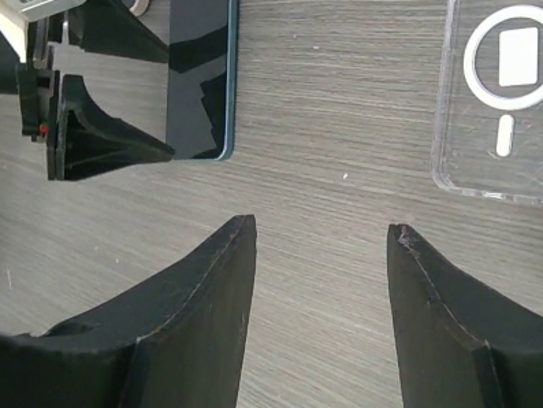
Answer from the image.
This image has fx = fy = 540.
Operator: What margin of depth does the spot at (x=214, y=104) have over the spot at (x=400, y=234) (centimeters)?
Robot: Subtracting the depth of the spot at (x=400, y=234) from that of the spot at (x=214, y=104) gives 28.0 centimetres.
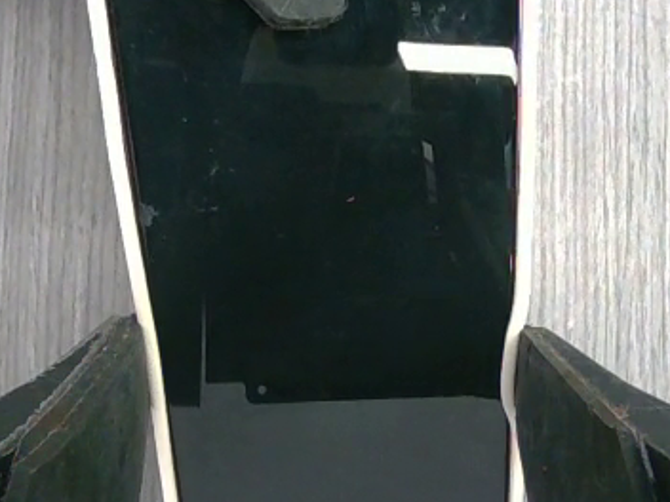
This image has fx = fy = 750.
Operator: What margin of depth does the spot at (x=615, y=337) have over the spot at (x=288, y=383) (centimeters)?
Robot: Subtracting the depth of the spot at (x=288, y=383) from that of the spot at (x=615, y=337) gives 6.8 centimetres.
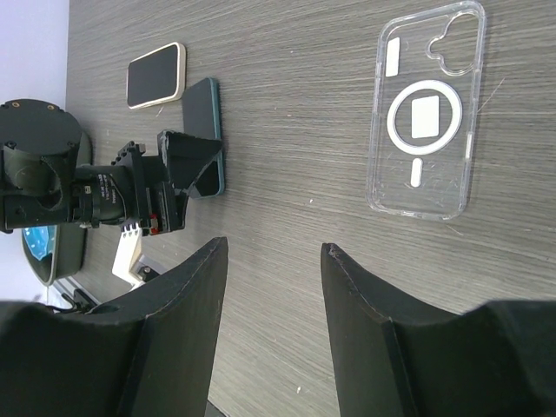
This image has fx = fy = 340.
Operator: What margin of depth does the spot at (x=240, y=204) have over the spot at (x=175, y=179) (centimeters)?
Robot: Subtracting the depth of the spot at (x=175, y=179) from that of the spot at (x=240, y=204) gives 5.4 centimetres.
